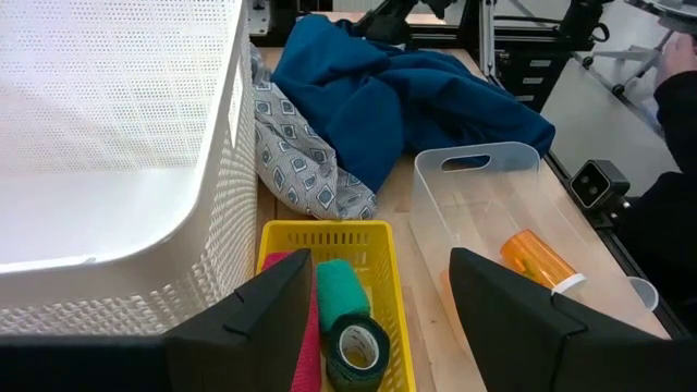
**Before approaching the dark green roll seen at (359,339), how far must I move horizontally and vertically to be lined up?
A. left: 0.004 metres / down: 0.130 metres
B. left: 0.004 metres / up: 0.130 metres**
A

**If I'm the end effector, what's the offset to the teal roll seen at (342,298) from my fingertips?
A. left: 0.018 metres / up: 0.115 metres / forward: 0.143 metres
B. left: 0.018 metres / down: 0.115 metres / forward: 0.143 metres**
B

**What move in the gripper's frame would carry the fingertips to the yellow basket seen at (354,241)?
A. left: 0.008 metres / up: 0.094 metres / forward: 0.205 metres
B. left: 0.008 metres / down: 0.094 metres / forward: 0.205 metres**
B

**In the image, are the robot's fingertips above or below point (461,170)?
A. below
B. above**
A

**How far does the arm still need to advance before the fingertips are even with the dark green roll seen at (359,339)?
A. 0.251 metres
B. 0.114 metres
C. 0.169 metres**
B

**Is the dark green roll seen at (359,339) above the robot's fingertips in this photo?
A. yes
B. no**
B

